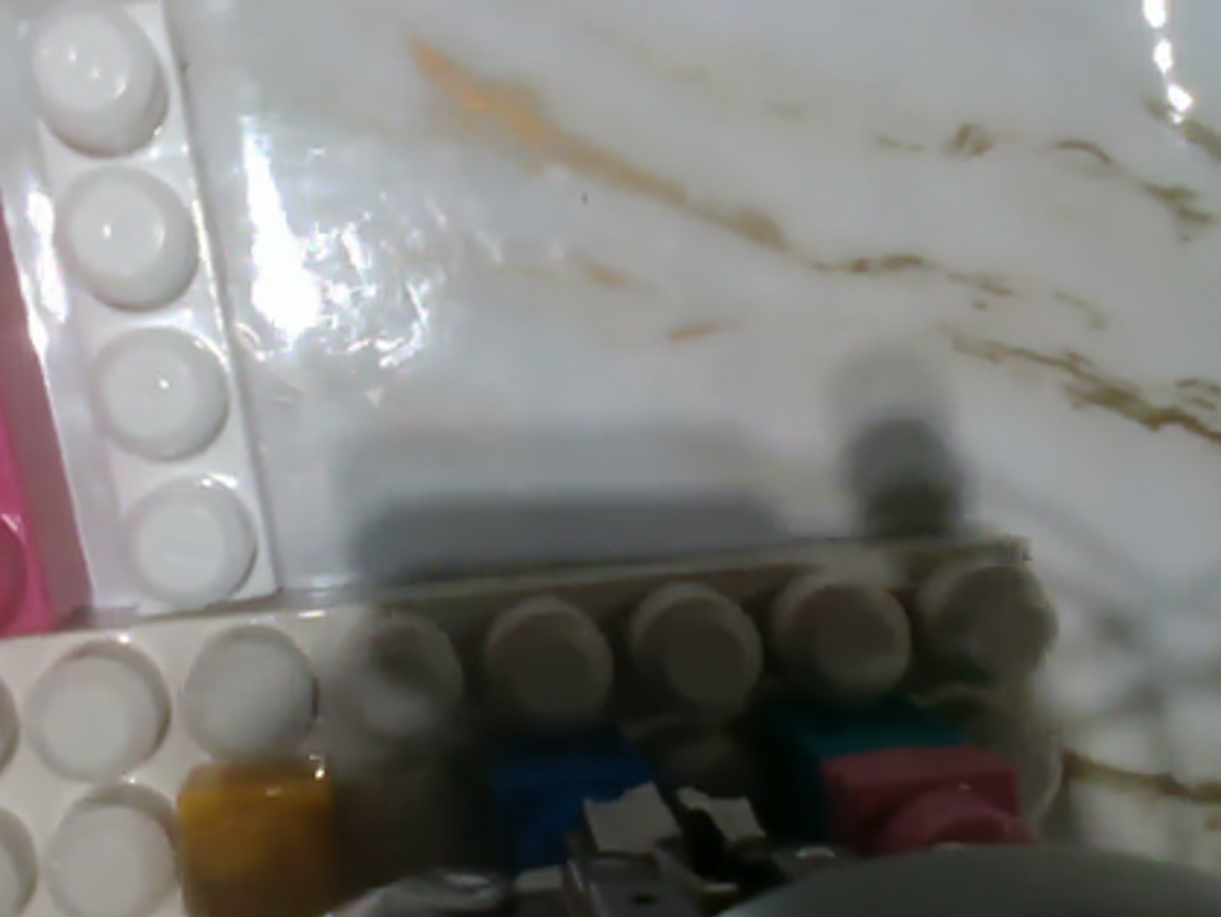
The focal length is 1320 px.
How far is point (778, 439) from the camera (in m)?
0.31
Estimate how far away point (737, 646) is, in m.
0.28
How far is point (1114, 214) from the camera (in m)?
0.31
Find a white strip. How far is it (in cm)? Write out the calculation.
Location: (138, 308)
Endpoints: (70, 318), (216, 288)
Size in the image = √((216 − 70)² + (318 − 288)²) = 149 px
Real size ≈ 3.2 cm
Depth = focal length × real size / size in the image = 1320 × 3.2 / 149 = 28.3 cm
